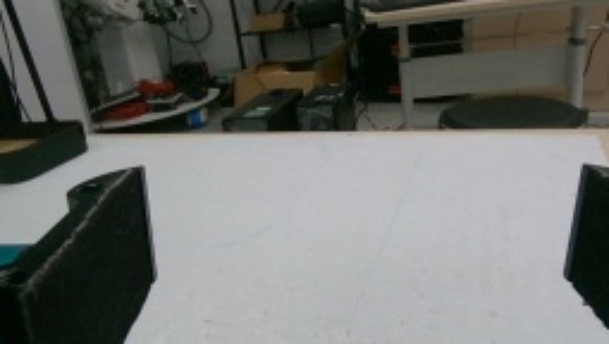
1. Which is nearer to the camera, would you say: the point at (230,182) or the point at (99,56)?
point at (230,182)
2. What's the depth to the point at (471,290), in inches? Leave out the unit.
10
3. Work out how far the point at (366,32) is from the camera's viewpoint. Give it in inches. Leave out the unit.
113
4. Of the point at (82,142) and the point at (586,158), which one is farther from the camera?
point at (82,142)
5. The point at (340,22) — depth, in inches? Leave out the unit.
119
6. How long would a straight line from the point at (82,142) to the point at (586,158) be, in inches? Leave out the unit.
18
